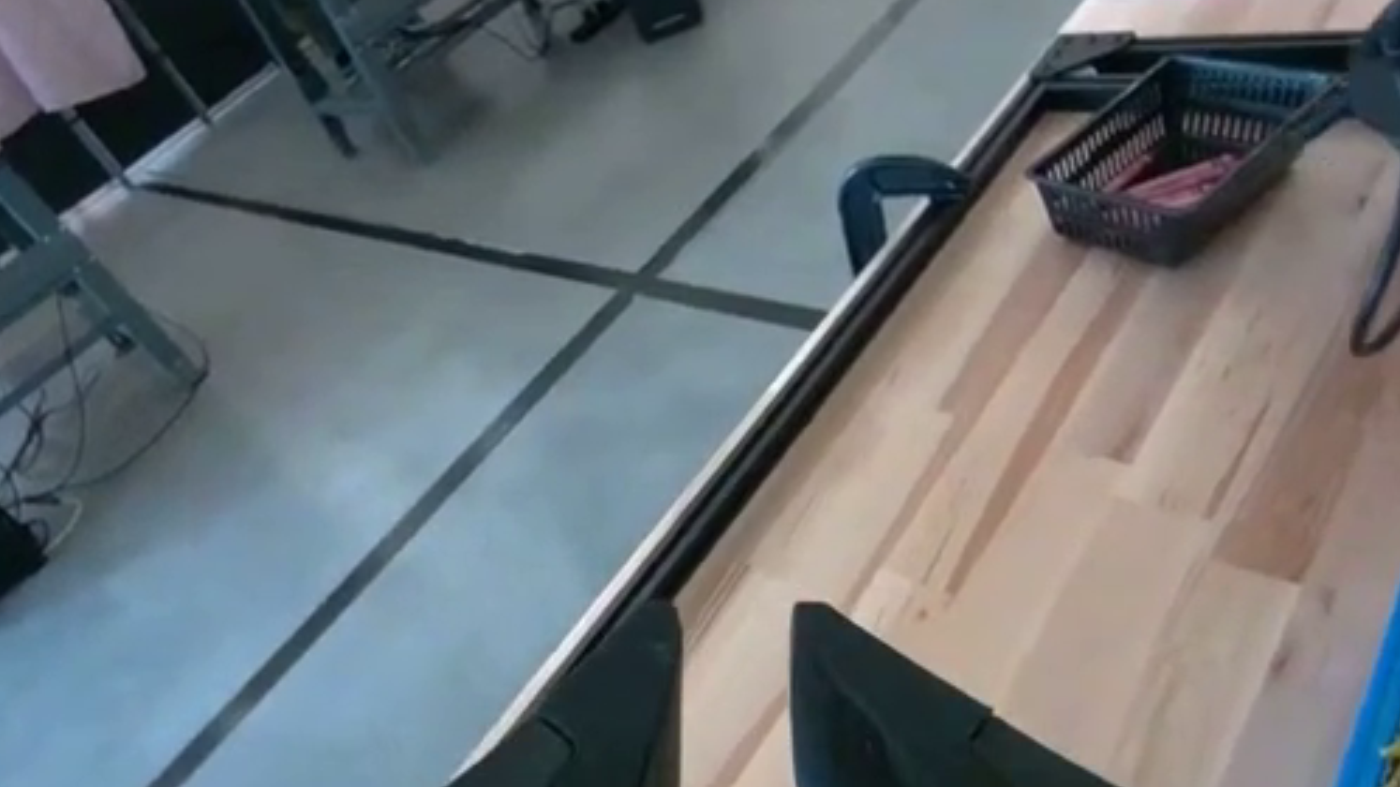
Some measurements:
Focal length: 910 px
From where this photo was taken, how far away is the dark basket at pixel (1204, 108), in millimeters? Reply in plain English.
From the lens, the dark basket at pixel (1204, 108) is about 618 millimeters away.
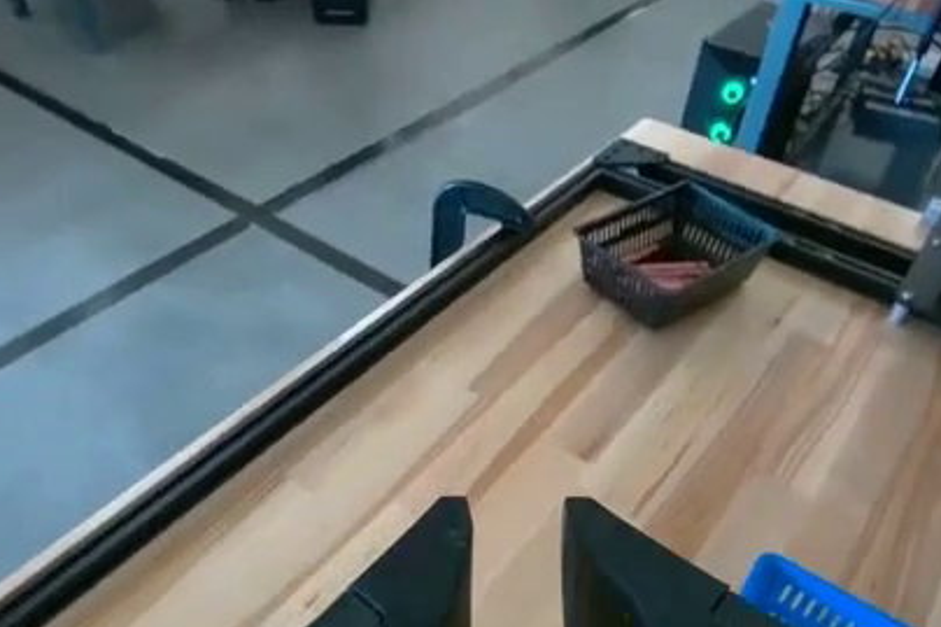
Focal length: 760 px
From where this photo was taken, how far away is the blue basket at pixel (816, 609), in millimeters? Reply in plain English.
From the lens, the blue basket at pixel (816, 609) is about 412 millimeters away.
